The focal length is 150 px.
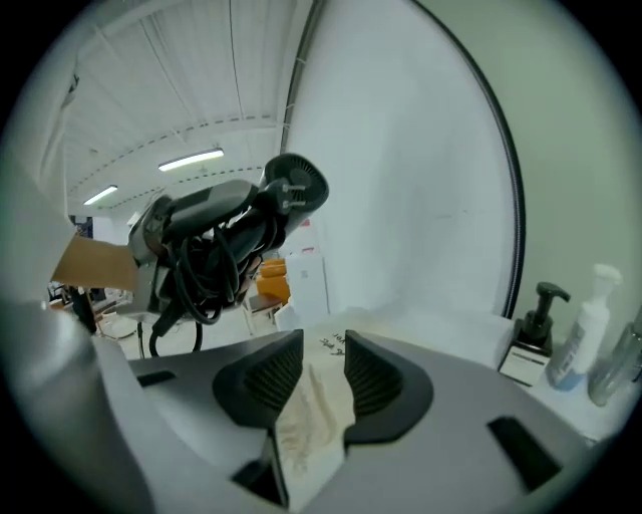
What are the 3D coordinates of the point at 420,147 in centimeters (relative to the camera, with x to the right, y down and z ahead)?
(24.1, -27.6, 29.3)

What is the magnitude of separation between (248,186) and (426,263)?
418 mm

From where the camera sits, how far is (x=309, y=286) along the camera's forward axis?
1216mm

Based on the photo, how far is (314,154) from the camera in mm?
1056

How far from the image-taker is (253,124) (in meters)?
1.791

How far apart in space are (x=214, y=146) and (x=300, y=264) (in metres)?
3.110

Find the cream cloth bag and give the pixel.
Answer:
[313, 421]

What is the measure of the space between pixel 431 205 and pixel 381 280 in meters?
0.324

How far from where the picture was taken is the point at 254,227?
12.4 centimetres

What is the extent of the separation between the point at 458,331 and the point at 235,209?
17.53 inches

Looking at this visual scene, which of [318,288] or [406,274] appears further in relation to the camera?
[318,288]

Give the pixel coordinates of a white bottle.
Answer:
(592,320)

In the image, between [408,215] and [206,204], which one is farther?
[408,215]

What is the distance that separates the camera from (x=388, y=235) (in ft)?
1.580

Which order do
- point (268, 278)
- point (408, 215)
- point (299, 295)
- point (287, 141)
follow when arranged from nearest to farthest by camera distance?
1. point (408, 215)
2. point (299, 295)
3. point (268, 278)
4. point (287, 141)

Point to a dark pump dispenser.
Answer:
(537, 314)

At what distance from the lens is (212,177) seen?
3.369m

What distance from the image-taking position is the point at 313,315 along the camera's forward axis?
126.7 cm

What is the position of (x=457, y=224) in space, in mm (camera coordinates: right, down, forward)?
(284, -70, 258)

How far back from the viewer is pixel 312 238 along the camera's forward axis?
4.069 feet
